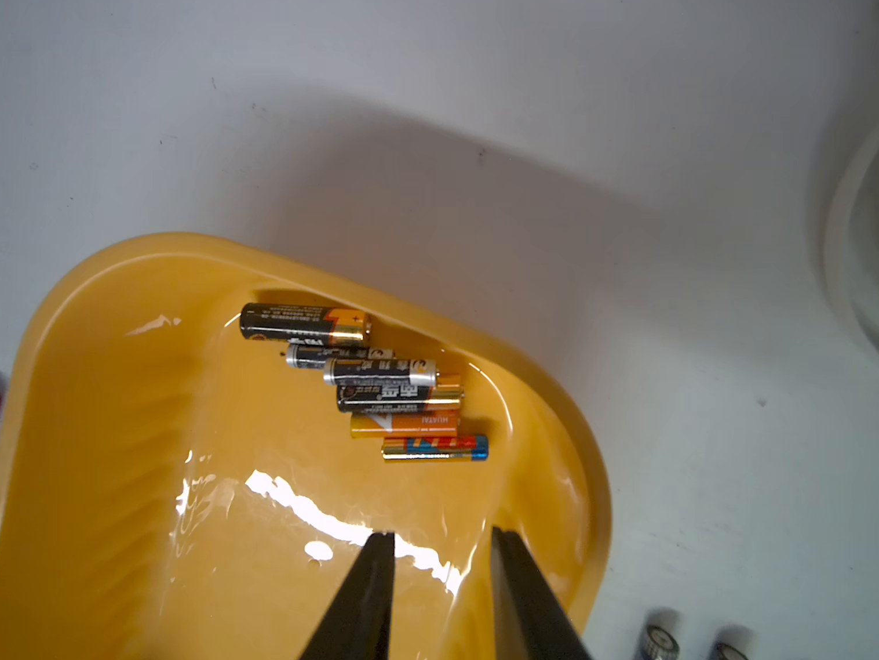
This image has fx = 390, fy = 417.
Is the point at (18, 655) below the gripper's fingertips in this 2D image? Yes
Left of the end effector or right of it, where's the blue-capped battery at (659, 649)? Right
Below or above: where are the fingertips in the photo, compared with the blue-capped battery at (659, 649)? Above
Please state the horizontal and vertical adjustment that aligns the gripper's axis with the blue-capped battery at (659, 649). Right by 94 mm and down by 99 mm
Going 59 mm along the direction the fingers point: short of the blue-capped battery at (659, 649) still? No
